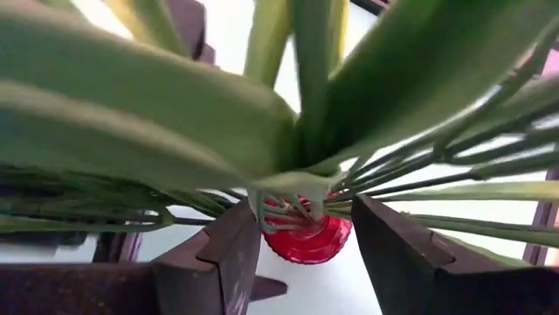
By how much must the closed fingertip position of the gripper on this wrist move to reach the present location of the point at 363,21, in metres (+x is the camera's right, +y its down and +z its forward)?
(0.082, -0.176, 0.215)

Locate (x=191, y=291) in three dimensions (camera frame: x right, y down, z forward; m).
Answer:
(-0.015, 0.021, 0.045)

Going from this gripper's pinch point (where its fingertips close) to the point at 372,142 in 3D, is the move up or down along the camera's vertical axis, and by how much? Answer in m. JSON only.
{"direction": "up", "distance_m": 0.023}

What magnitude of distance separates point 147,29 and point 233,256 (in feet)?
0.235

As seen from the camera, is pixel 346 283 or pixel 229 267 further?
pixel 346 283

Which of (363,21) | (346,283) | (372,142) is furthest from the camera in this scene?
(363,21)

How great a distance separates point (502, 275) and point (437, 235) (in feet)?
0.098

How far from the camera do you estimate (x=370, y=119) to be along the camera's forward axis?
0.078 meters

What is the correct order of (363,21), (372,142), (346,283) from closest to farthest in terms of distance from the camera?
(372,142)
(346,283)
(363,21)

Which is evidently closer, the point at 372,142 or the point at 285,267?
the point at 372,142

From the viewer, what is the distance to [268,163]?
0.281 feet

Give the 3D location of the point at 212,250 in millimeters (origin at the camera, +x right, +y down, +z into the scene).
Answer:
(-16, 21, 63)

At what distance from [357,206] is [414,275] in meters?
0.038

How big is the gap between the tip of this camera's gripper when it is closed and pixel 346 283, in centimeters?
16.8

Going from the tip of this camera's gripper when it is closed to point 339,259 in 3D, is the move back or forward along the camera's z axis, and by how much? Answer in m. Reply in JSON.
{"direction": "forward", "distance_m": 0.141}

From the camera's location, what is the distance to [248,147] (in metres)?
0.081

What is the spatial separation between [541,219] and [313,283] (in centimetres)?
22.9

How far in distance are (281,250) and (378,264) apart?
7.3cm

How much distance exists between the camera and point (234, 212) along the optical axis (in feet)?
0.283

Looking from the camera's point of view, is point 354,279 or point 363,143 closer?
point 363,143

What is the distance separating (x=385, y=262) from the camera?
0.080 m

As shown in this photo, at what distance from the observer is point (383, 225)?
0.081 metres

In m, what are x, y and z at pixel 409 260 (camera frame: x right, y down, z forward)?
(0.030, 0.024, 0.068)

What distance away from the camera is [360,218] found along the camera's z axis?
0.322ft

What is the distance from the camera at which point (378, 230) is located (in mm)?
83

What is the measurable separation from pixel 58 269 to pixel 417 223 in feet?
0.261

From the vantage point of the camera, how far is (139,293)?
0.035 meters
